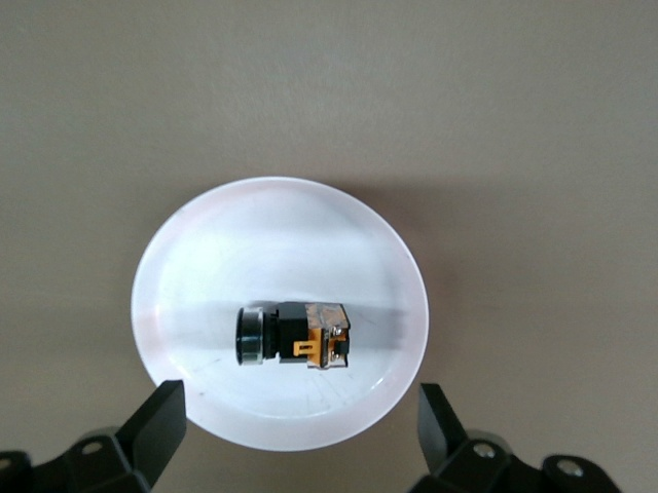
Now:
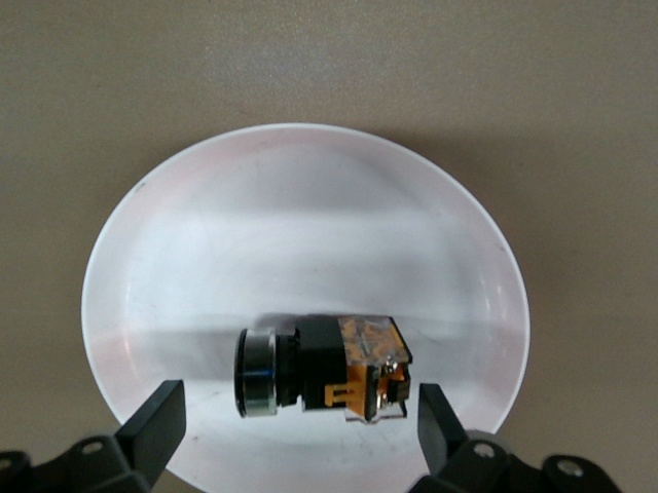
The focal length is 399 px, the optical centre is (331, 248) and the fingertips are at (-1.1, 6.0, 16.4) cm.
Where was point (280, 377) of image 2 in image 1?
[265, 340]
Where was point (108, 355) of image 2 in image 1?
[145, 328]
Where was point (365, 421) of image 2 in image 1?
[320, 368]
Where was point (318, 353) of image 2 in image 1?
[290, 321]
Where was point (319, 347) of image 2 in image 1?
[291, 318]
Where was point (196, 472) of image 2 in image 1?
[202, 417]
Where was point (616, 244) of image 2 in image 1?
[489, 257]
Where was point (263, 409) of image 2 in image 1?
[254, 359]
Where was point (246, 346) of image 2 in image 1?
[243, 318]
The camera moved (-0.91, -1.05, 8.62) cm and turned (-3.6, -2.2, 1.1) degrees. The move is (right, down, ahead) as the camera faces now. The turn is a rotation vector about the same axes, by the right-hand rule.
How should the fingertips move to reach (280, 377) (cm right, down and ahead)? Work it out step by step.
In image 1: (265, 340)
Lens distortion: small
With the camera's turn undone = (265, 340) rotated by (3.6, 2.2, -1.1) degrees = (283, 315)
Parallax in y = 315 - 377 = -62 px
Pixels from centre = 315 - 248 = 67 px
Depth = (focal length × move down - pixels from centre × move ahead) / parallax = (399 × (-1.05) - 67 × 8.62) / (-62) = (-418.95 - 577.54) / (-62) = -996.49 / (-62) = 16.1 cm
Right of the camera = (x - centre x) × depth / focal length = (280 - 331) × 16.1 / 399 = -2.1 cm
Down from the camera = (y - centre y) × depth / focal length = (377 - 248) × 16.1 / 399 = 5.2 cm
From the fingertips = (right, down, depth) - fingertips = (-2.1, 5.2, 16.1) - (-1.1, 6.0, 16.4) = (-1.0, -0.8, -0.3) cm
Would closing now pinch that exact spot? yes
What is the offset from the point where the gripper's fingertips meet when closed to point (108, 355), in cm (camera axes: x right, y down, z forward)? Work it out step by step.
In image 1: (145, 328)
Lens distortion: small
With the camera's turn undone = (145, 328) rotated by (3.6, 2.2, -1.1) degrees = (166, 304)
Parallax in x = 166 - 108 = 58 px
Pixels from centre = 166 - 331 = -165 px
Depth = (focal length × move right - pixels from centre × move ahead) / parallax = (399 × (-0.91) - (-165) × 8.62) / 58 = (-363.09 - (-1422.3)) / 58 = 1059.21 / 58 = 18.3 cm
Right of the camera = (x - centre x) × depth / focal length = (108 - 331) × 18.3 / 399 = -10.2 cm
Down from the camera = (y - centre y) × depth / focal length = (355 - 248) × 18.3 / 399 = 4.9 cm
From the fingertips = (right, down, depth) - fingertips = (-10.2, 4.9, 18.3) - (-1.1, 6.0, 16.4) = (-9.1, -1.1, 1.9) cm
Would closing now pinch that exact spot? no
